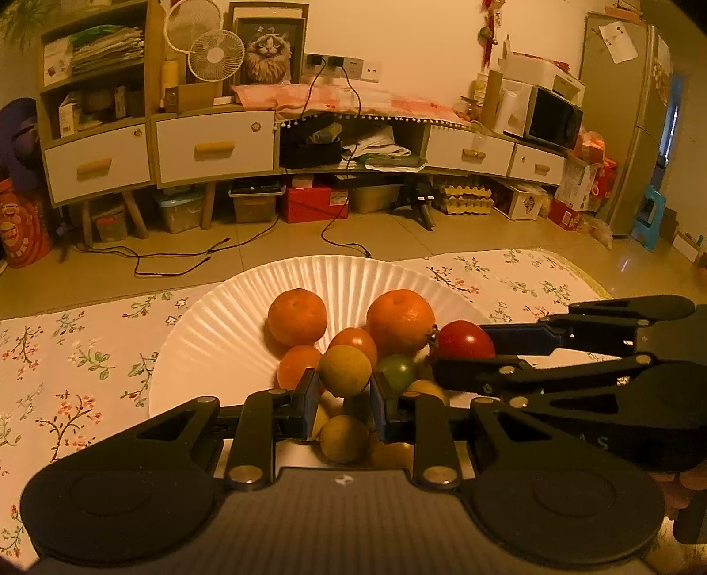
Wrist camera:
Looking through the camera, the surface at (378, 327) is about 19.5 centimetres away.
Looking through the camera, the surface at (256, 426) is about 8.3 centimetres away.
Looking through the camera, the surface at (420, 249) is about 105.4 centimetres away.
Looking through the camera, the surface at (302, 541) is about 4.0 centimetres away.
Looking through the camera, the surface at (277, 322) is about 19.5 centimetres away.
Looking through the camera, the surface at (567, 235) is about 140.8 centimetres away.
